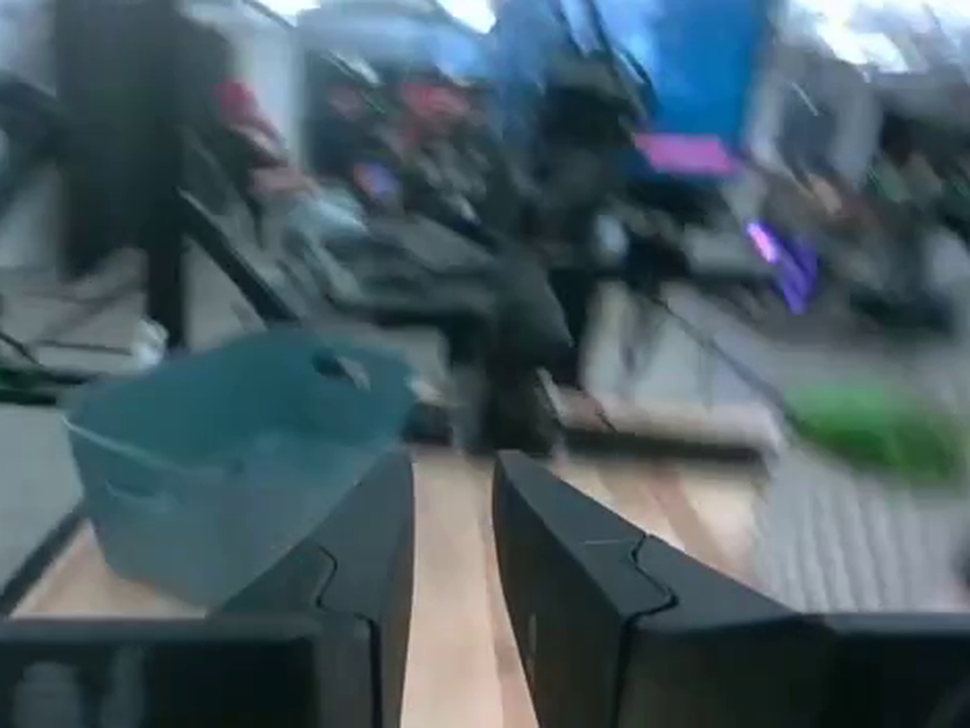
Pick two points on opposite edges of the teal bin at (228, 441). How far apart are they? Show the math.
Actual size ≈ 26.3 cm
Edges: (87, 516), (407, 416)
Size in the image = √((407 − 87)² + (516 − 416)²) = 335 px
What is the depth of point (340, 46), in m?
3.220
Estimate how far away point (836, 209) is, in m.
4.365
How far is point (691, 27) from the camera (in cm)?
95.3
